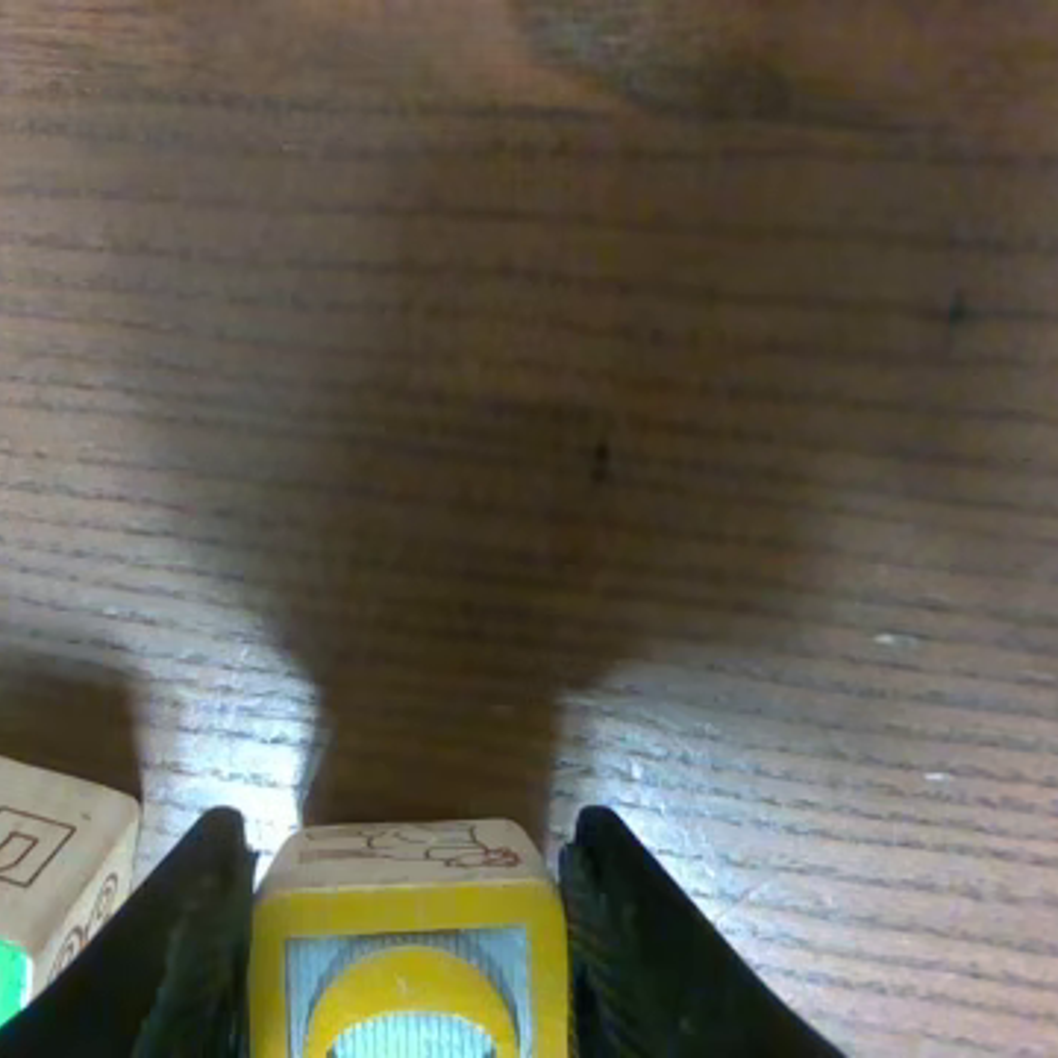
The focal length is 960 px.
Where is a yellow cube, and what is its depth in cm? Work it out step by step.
Position in the image: (407, 965)
Opposite edges: (254, 938), (565, 938)
Size in pixels = 565 - 254 = 311 px
True size ≈ 2.6 cm
Distance from the camera = focal length * true size / size in pixels = 960 * 2.6 / 311 = 8.0 cm
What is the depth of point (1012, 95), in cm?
9.2
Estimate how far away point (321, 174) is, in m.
0.10
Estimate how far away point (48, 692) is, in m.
0.12
